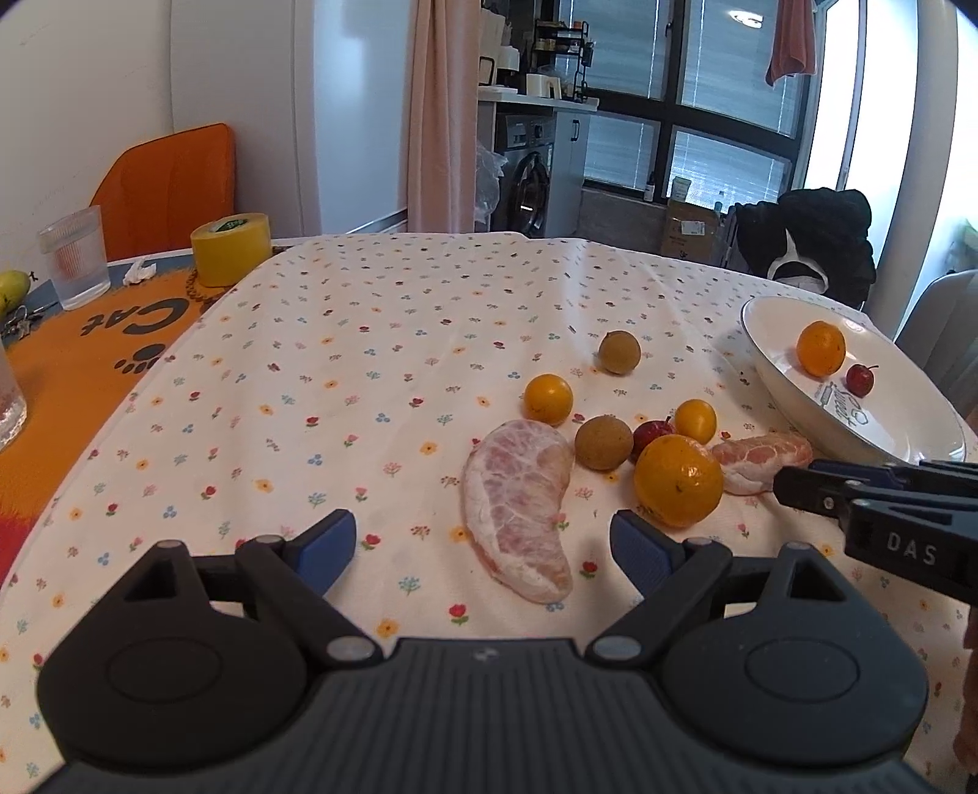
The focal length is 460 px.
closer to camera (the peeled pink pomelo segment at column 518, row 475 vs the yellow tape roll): the peeled pink pomelo segment
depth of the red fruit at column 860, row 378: 25.9 cm
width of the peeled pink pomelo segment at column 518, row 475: 3.7 cm
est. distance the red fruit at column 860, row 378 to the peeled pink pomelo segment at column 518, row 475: 28.9 cm
